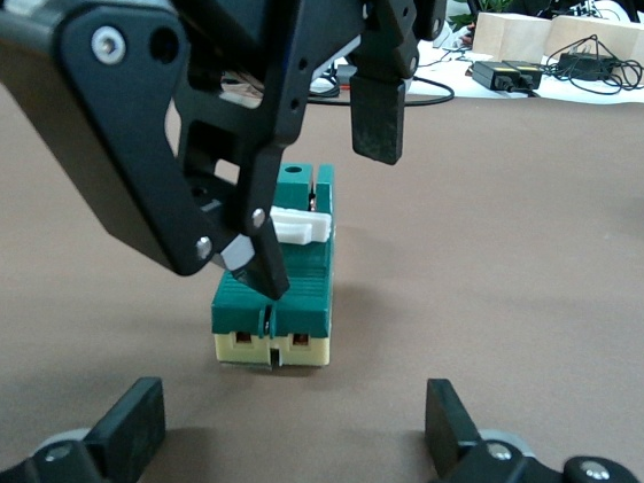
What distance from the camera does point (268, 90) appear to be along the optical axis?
0.112 m

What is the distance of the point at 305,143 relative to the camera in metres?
0.418

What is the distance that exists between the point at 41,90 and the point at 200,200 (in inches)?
2.00

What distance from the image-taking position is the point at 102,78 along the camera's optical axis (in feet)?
0.251

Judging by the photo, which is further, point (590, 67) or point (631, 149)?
point (590, 67)

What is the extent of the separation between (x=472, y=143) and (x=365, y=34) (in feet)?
1.029

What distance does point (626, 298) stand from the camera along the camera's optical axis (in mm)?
215

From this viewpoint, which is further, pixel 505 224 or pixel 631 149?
pixel 631 149

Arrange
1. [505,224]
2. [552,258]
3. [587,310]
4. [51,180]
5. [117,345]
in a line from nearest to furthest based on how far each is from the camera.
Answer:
[117,345]
[587,310]
[552,258]
[505,224]
[51,180]

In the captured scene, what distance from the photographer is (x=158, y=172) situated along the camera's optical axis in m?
0.094

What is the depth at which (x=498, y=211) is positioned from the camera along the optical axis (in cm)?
29.9

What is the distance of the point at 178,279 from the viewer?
0.224 metres

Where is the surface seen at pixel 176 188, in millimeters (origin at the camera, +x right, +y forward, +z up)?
(-32, 100, 12)

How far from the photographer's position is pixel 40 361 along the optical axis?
0.571 feet

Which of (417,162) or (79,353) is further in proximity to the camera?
(417,162)

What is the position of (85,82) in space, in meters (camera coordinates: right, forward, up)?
(-0.039, 0.075, 0.027)

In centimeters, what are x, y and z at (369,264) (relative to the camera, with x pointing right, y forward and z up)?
(2.5, 23.9, -1.2)

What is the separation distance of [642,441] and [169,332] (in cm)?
18.1

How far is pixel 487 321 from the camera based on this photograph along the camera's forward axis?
0.199 m

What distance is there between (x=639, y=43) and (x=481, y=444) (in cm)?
91.5

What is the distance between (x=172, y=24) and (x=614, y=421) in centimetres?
18.1

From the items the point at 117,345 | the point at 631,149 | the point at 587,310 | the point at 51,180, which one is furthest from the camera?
the point at 631,149

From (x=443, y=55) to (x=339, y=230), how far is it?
876mm
